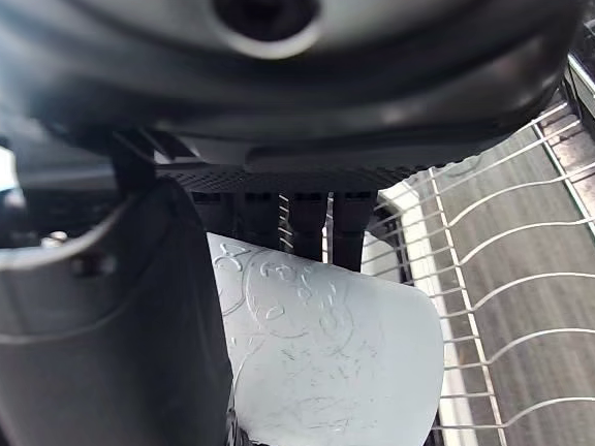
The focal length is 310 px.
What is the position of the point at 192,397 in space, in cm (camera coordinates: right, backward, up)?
(-2.2, -6.4, -3.6)

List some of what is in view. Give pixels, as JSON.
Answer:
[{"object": "cup", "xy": [326, 363]}]

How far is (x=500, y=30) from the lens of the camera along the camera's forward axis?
4.6cm

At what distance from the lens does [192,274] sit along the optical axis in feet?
0.205

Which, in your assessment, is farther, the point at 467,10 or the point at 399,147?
the point at 399,147

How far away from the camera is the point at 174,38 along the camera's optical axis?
1.71 inches

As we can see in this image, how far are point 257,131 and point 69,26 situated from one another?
0.029 meters

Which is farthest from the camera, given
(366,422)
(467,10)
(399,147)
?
(366,422)

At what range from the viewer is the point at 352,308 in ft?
0.366

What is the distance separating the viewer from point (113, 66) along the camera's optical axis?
0.144 ft

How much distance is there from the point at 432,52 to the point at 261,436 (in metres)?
0.112

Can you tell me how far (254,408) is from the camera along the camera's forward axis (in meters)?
0.099

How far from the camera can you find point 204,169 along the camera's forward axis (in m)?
0.077

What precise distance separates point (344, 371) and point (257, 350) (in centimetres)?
3.1

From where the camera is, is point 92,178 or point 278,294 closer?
point 92,178

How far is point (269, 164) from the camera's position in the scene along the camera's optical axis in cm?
6.8

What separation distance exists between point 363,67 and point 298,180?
0.042m

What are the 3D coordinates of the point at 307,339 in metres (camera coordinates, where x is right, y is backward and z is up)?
(0.003, -0.104, -0.039)
